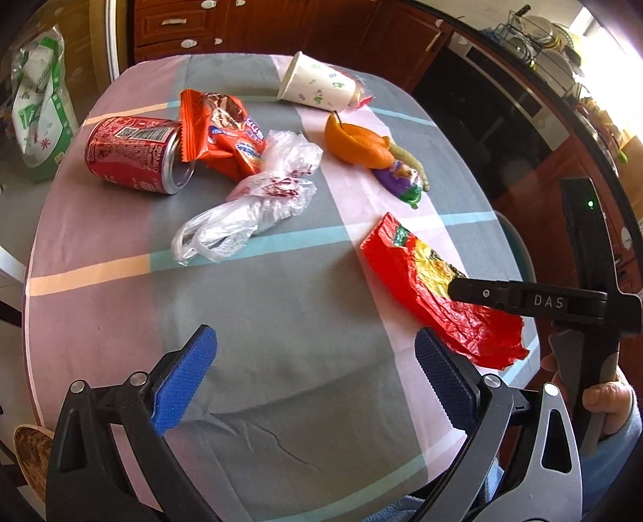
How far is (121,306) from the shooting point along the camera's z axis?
0.129 meters

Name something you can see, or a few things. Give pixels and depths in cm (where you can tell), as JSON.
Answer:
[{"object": "orange snack bag", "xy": [220, 133], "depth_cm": 16.2}, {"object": "clear plastic bag", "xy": [256, 201]}, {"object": "red can", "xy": [132, 155], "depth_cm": 12.8}]

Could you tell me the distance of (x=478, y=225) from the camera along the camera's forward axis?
286 millimetres

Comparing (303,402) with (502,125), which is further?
(502,125)

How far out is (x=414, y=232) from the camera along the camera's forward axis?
0.771 ft

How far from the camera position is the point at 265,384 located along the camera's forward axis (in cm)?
14.0

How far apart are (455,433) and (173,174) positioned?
31.8 centimetres

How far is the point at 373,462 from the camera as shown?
13.4 centimetres

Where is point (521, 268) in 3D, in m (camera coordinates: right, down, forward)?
(0.495, 0.018, 0.436)

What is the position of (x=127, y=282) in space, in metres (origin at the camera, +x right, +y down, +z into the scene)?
(-0.131, 0.015, 0.137)

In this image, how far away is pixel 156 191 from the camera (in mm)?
159

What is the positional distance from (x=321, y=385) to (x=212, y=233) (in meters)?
0.117

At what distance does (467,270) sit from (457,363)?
20.5cm

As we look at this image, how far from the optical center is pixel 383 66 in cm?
92.8

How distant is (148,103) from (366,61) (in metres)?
1.339

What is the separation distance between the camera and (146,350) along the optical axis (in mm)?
124

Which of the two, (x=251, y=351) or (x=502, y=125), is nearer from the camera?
(x=251, y=351)
